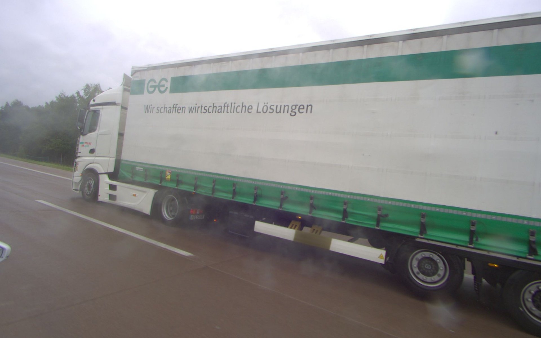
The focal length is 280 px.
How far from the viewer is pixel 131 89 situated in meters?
7.99

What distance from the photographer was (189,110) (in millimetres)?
6624

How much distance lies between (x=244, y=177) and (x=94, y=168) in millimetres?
5759

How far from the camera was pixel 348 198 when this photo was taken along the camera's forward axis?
15.3ft

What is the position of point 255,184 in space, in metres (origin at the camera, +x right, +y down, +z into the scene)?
(-0.32, 0.14, 5.55)

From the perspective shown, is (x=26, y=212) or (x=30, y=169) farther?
(x=30, y=169)

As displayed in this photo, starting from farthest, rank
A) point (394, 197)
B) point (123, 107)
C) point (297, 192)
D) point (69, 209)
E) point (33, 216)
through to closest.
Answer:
point (123, 107) → point (69, 209) → point (33, 216) → point (297, 192) → point (394, 197)

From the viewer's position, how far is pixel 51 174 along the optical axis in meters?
16.1

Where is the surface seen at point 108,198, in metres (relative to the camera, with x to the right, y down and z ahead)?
(-4.58, 0.61, 7.79)

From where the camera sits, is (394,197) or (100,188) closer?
(394,197)

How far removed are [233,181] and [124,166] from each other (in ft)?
12.6

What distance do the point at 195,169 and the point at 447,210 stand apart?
16.2 feet

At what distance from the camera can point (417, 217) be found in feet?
13.9

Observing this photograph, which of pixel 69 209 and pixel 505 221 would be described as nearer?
pixel 505 221

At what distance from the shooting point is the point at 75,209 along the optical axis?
284 inches

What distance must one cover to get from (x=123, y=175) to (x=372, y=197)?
666cm

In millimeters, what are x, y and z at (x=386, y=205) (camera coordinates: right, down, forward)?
(1816, 435, 4401)

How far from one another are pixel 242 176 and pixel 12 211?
5197mm

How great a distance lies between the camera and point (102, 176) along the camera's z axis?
8318 millimetres

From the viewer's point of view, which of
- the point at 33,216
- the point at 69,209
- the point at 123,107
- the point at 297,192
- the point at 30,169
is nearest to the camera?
the point at 297,192

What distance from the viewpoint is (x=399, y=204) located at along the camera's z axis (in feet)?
13.8

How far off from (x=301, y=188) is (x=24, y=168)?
68.9 ft

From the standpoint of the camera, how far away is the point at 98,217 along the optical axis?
6.67m
